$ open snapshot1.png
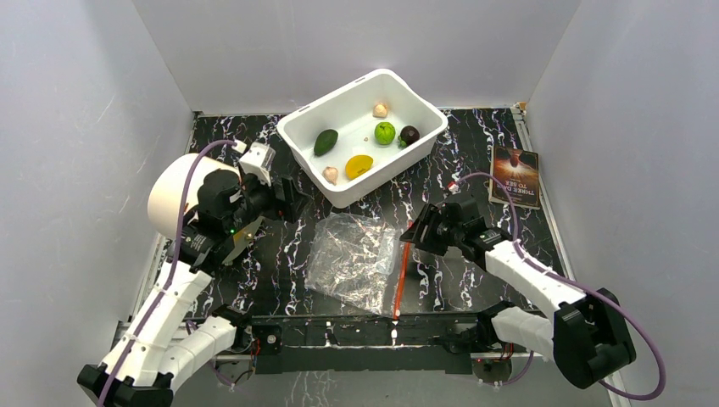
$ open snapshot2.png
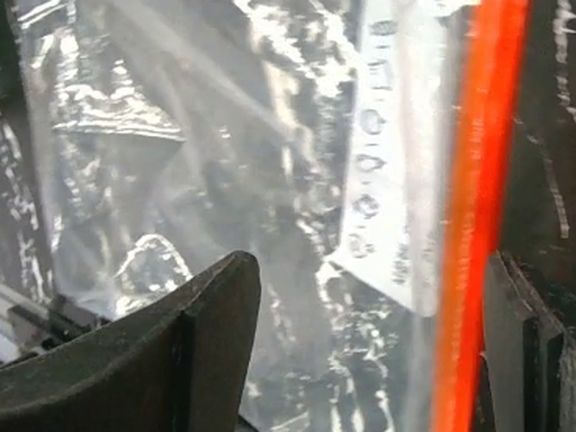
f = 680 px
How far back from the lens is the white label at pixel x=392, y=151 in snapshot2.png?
About 22.9cm
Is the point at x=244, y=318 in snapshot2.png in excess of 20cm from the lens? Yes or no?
No
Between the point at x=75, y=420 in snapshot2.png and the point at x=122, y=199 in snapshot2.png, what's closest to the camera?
The point at x=75, y=420 in snapshot2.png
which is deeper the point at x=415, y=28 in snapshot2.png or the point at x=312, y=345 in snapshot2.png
The point at x=312, y=345 in snapshot2.png
